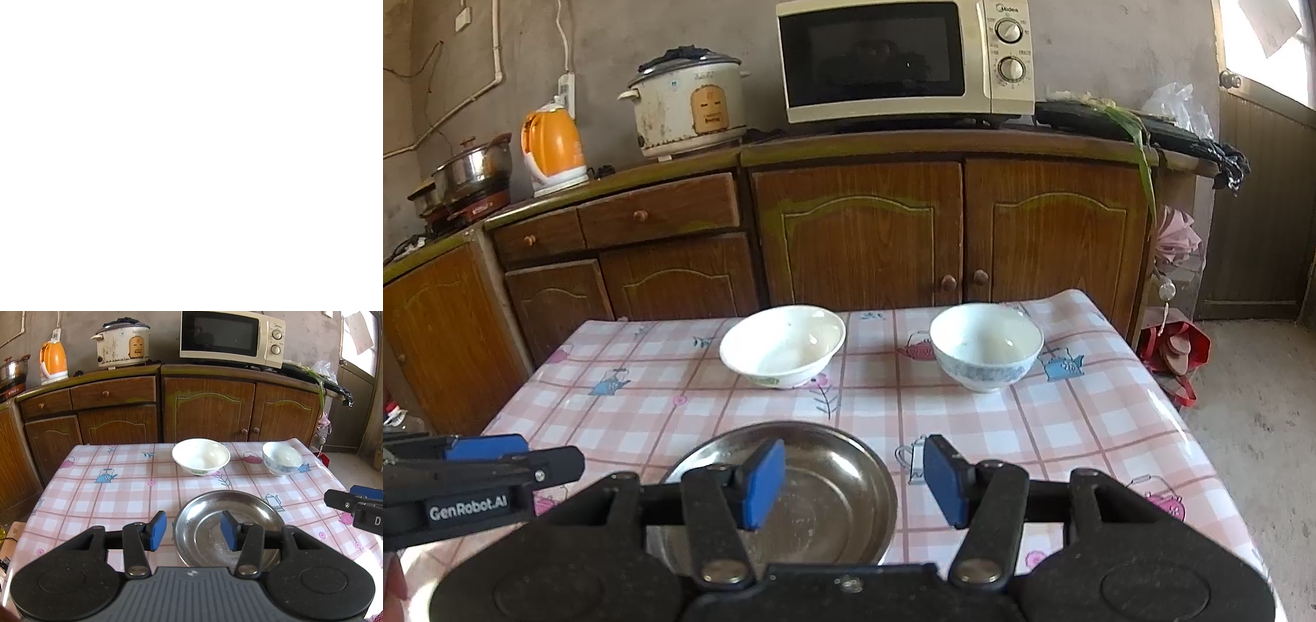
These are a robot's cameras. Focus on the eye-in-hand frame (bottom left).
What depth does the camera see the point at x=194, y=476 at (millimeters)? Roughly 493 mm from the viewpoint.
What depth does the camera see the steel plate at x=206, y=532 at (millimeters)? Roughly 345 mm from the viewpoint.
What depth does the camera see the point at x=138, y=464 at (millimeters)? Roughly 530 mm from the viewpoint.
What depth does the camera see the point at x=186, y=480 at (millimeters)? Roughly 479 mm from the viewpoint.
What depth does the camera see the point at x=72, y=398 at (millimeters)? Roughly 637 mm from the viewpoint.
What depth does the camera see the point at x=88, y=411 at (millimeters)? Roughly 698 mm from the viewpoint.
